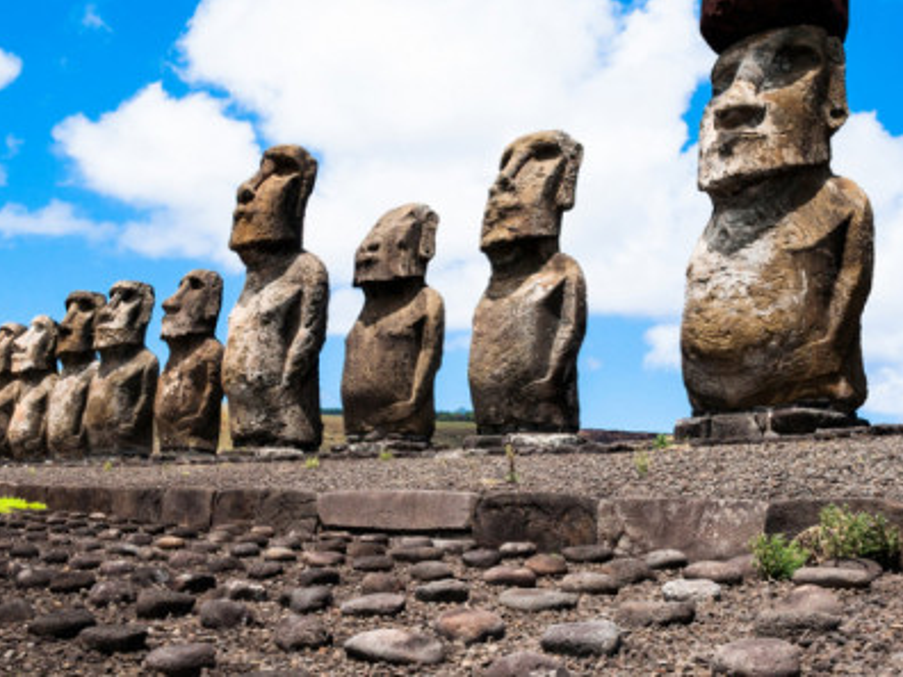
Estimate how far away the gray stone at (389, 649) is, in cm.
427.7
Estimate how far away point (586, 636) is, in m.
4.027
